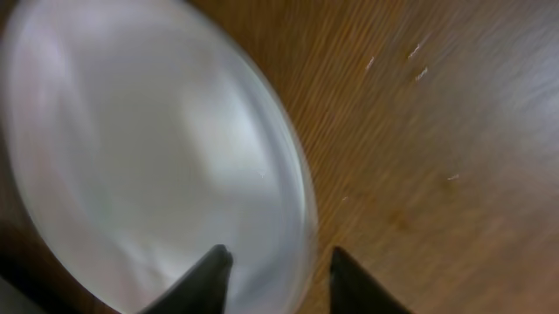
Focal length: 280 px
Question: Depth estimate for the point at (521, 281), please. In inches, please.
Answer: 5.3

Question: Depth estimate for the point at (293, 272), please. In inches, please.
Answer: 6.7

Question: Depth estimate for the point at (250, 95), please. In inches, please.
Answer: 5.8

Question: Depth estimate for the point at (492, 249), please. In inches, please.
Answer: 5.3

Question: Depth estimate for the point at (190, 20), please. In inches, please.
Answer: 5.7

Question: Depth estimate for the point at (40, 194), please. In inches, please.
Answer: 8.4

